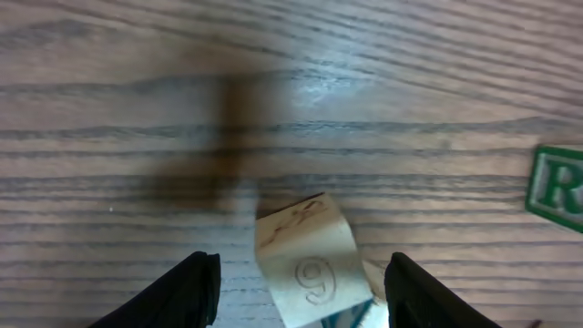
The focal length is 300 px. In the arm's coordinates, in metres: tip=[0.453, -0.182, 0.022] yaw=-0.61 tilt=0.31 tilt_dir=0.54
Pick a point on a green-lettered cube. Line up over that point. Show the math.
Green-lettered cube: pixel (556, 186)
Spot straight below the gripper: (289, 269)
Error right in the picture: about 0.107 m
Error up in the picture: about 0.022 m
Picture right, in the arm's axes = (cos(yaw), sin(yaw)) = (cos(-0.61), sin(-0.61)) = (0.820, -0.573)
Picture up, in the arm's axes = (-sin(yaw), cos(yaw)) = (0.573, 0.820)
Move = error right * picture right + error up * picture up = 0.107 * (0.820, -0.573) + 0.022 * (0.573, 0.820) = (0.100, -0.043) m
New position = tip + move = (0.453, -0.182) + (0.100, -0.043) = (0.553, -0.225) m
Distance to move = sqrt(0.100^2 + (-0.043)^2) = 0.109 m
Lined up to begin with (within 0.02 m)? 0.109 >= 0.02, so no
